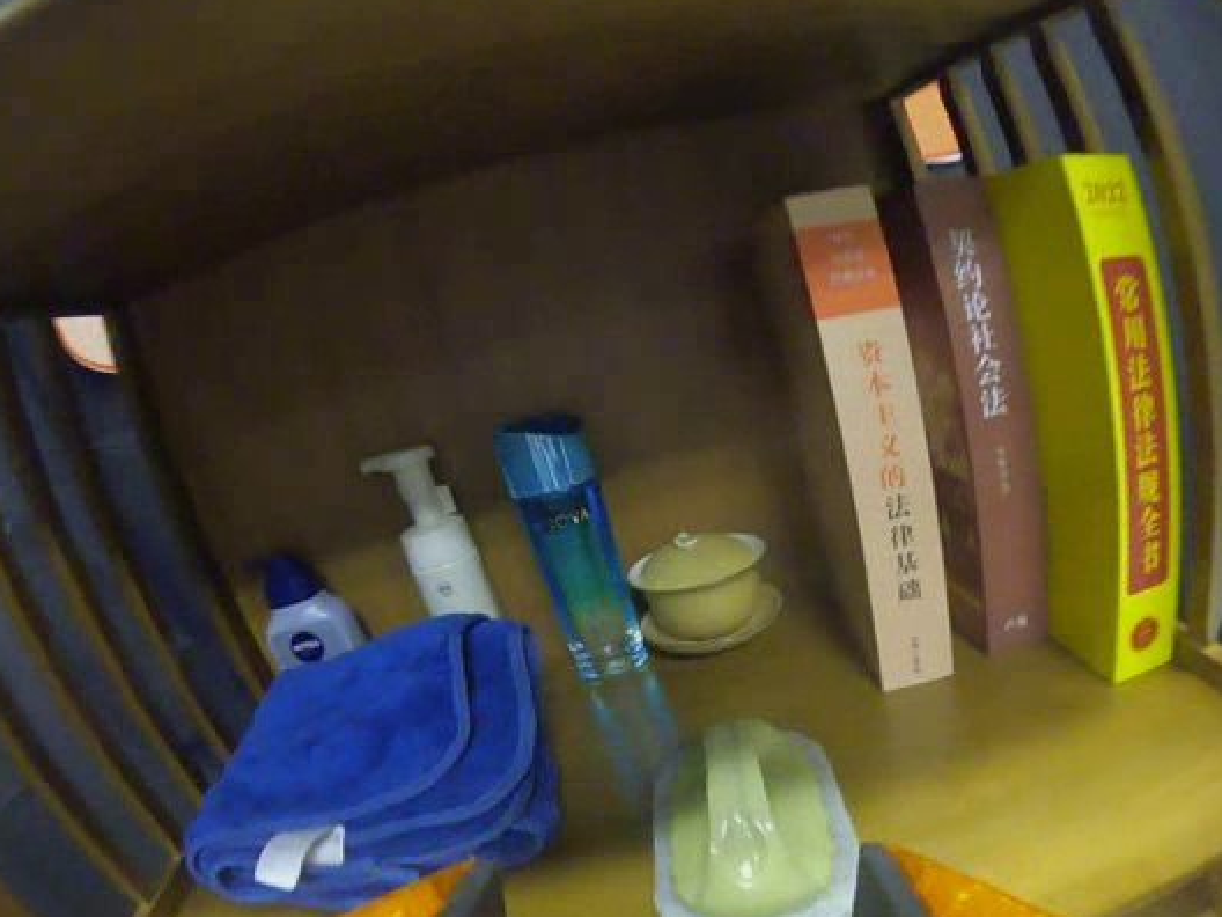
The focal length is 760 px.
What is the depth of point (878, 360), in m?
0.320
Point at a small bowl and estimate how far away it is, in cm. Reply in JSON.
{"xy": [697, 573], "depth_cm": 44.8}
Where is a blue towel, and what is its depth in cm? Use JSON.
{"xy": [389, 753], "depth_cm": 31.9}
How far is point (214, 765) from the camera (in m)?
0.406
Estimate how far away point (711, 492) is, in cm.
51.1
